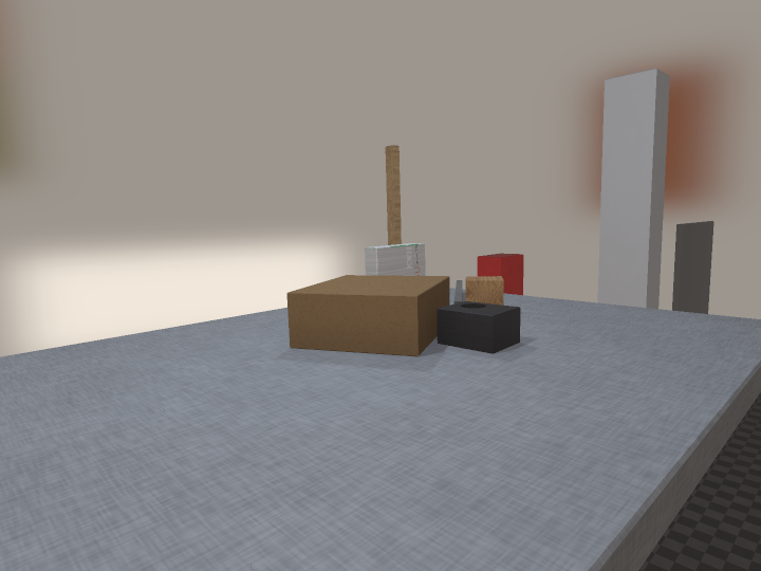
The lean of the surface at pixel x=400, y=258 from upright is 0 degrees.
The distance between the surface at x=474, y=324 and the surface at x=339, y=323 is 13.4 centimetres.
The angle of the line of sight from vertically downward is 82 degrees.
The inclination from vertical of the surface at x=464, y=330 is 0 degrees.
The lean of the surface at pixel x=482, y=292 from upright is 0 degrees.
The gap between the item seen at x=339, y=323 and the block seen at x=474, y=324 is 0.6 centimetres.
